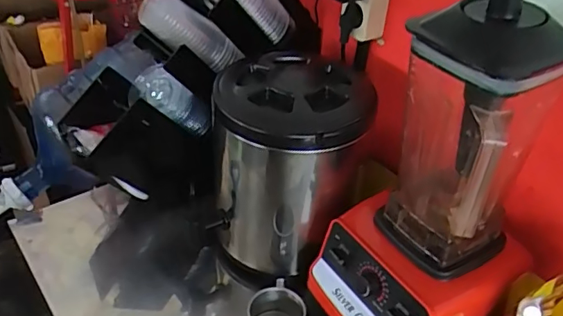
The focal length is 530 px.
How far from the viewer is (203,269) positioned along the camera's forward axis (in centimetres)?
108.0

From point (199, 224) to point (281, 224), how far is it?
0.388 ft

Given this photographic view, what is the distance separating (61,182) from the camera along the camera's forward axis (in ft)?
3.440

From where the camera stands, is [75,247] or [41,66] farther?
[41,66]

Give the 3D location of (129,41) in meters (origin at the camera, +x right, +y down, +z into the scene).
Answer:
(-0.304, -0.234, 1.061)

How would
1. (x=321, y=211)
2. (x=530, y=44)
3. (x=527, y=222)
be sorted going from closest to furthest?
(x=530, y=44)
(x=527, y=222)
(x=321, y=211)

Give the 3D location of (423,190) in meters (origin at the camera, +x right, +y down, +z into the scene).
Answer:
(0.167, 0.039, 0.621)

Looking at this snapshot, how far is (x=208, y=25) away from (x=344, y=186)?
0.307 meters

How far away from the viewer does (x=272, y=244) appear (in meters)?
0.786

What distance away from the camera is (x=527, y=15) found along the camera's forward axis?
0.478 metres

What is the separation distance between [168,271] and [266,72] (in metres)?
0.381

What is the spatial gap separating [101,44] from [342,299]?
3.171 feet

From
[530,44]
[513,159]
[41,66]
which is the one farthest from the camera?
[41,66]

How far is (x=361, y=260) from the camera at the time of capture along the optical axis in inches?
24.97

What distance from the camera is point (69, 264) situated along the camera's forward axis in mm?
798

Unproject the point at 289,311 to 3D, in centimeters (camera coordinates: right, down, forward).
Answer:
(1.1, 21.0, 72.6)

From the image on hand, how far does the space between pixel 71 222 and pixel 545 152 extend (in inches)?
27.63

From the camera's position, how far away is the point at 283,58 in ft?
2.506

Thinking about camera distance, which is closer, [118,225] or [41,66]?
[118,225]

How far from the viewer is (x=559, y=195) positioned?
63.8cm

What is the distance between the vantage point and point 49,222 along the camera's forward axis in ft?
2.821

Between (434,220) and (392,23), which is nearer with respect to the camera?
(434,220)

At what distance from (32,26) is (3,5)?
28.7 centimetres
